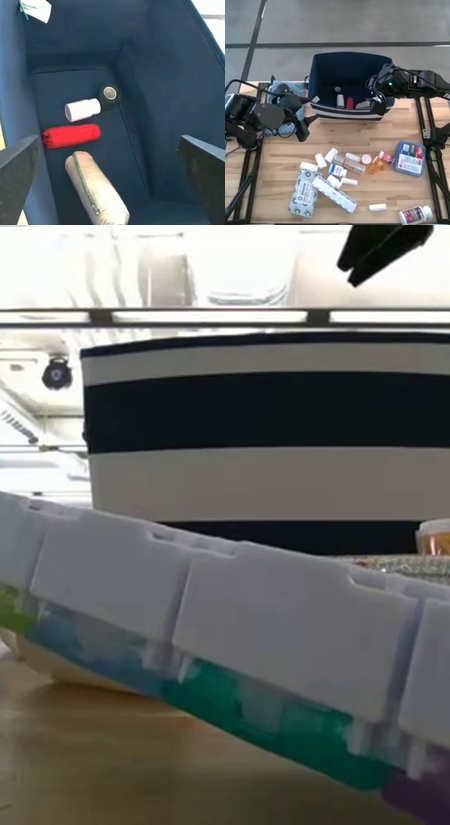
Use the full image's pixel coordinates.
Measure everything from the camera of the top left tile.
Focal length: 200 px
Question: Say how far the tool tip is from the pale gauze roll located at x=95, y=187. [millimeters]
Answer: 239

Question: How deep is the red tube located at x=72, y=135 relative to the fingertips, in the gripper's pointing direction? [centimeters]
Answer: 27.7

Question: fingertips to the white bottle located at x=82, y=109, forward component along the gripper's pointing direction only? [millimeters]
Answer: 320

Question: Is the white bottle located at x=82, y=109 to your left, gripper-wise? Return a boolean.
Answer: true

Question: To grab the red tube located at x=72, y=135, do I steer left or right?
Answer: left

